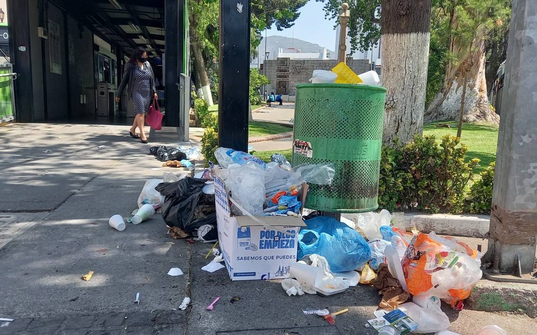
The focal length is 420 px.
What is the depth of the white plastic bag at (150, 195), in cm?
460.2
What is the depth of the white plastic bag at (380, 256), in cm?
358.4
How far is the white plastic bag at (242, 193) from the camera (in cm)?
311.3
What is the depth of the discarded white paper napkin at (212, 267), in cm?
331.4
